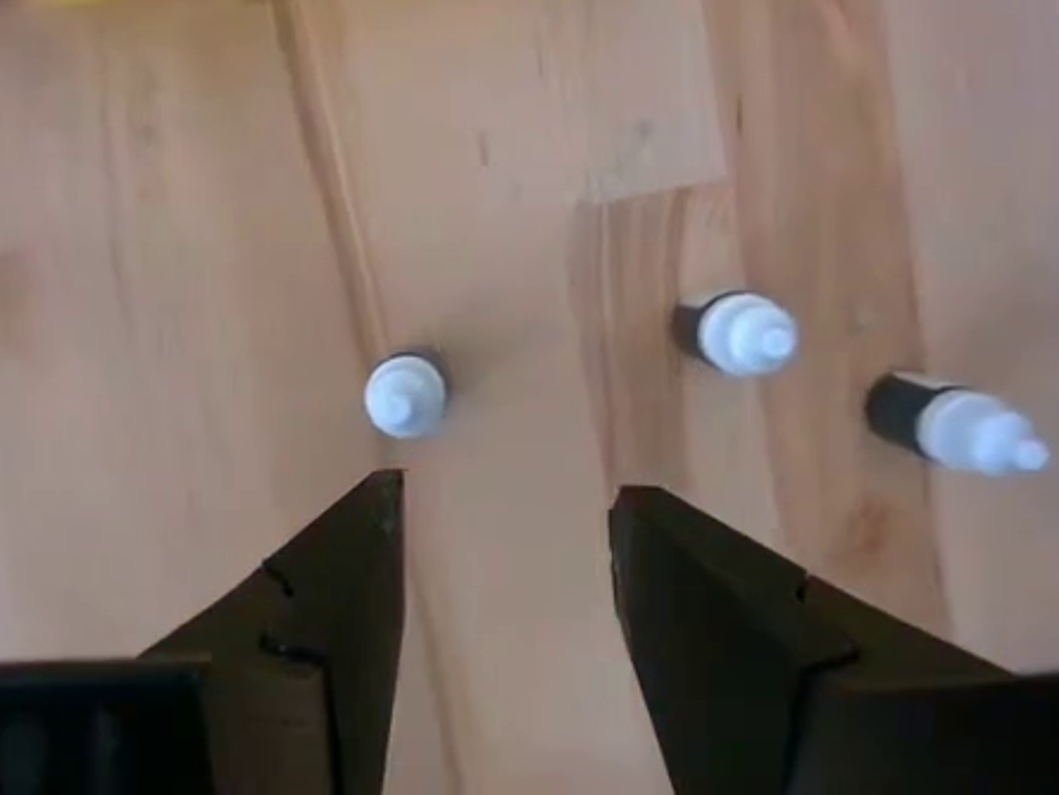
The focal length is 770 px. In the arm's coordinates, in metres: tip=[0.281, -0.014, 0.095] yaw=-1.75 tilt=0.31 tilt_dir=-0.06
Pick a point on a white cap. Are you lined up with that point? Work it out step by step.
White cap: pixel (405, 389)
Spot straight below the gripper: (500, 431)
Offset right in the picture ≈ -0.021 m
Offset up in the picture ≈ 0.014 m
Picture right, in the arm's axes = (cos(yaw), sin(yaw)) = (cos(-1.75), sin(-1.75)) = (-0.178, -0.984)
Picture up, in the arm's axes = (-sin(yaw), cos(yaw)) = (0.984, -0.178)
Move = offset right · picture right + offset up · picture up = -0.021 · (-0.178, -0.984) + 0.014 · (0.984, -0.178) = (0.018, 0.018) m
Goal = tip + move = (0.281, -0.014) + (0.018, 0.018) = (0.299, 0.004) m
Distance to move = √(0.018² + 0.018²) = 0.025 m
Lined up (within 0.02 m)? 0.025 ≥ 0.02, so no
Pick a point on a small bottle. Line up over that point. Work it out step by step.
Small bottle: pixel (941, 417)
Spot straight below the gripper: (500, 431)
Offset right in the picture ≈ 0.098 m
Offset up in the picture ≈ 0.007 m
Picture right, in the arm's axes = (cos(yaw), sin(yaw)) = (cos(-1.75), sin(-1.75)) = (-0.178, -0.984)
Picture up, in the arm's axes = (-sin(yaw), cos(yaw)) = (0.984, -0.178)
Move = offset right · picture right + offset up · picture up = 0.098 · (-0.178, -0.984) + 0.007 · (0.984, -0.178) = (-0.011, -0.098) m
Goal = tip + move = (0.281, -0.014) + (-0.011, -0.098) = (0.270, -0.112) m
Distance to move = √((-0.011)² + (-0.098)²) = 0.099 m
Already lined up (within 0.02 m)? 0.099 ≥ 0.02, so no
